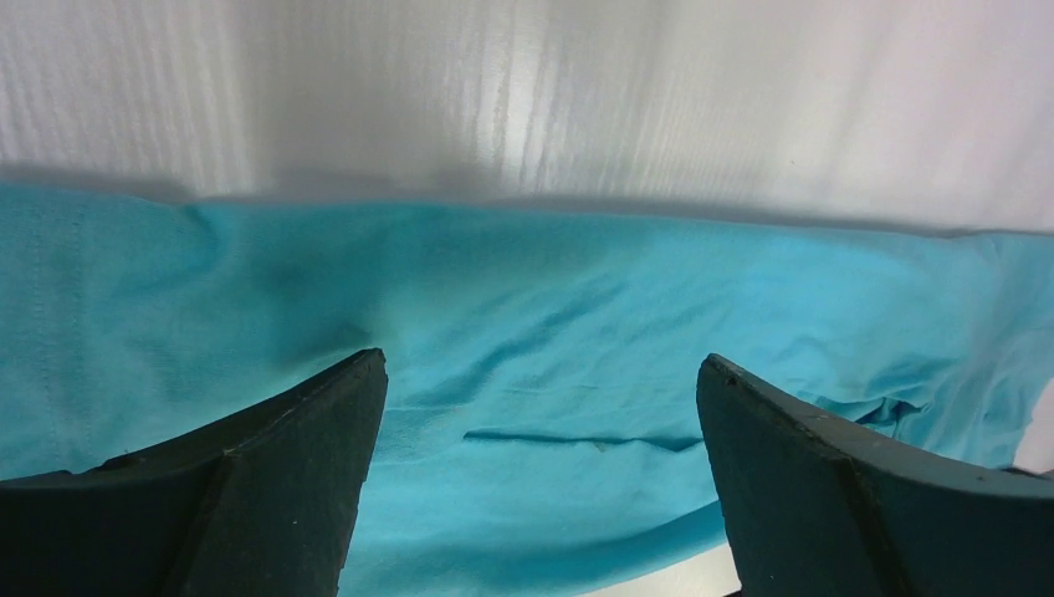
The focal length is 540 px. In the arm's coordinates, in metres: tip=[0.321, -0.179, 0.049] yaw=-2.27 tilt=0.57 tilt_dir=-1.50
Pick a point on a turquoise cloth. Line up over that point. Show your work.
Turquoise cloth: pixel (547, 317)
Spot straight below the gripper: (495, 315)
Offset right in the image ≈ 0.019 m
Offset up in the image ≈ -0.005 m
Image right, in the arm's axes = (cos(yaw), sin(yaw)) = (cos(-2.27), sin(-2.27)) = (-0.644, -0.765)
Image up, in the arm's axes = (-sin(yaw), cos(yaw)) = (0.765, -0.644)
Move = offset right * image right + offset up * image up = 0.019 * (-0.644, -0.765) + (-0.005) * (0.765, -0.644) = (-0.016, -0.011) m
New position = tip + move = (0.321, -0.179) + (-0.016, -0.011) = (0.305, -0.190) m
Length of the move = sqrt((-0.016)^2 + (-0.011)^2) = 0.019 m
Lined up before moving (within 0.02 m)? 0.019 < 0.02, so yes
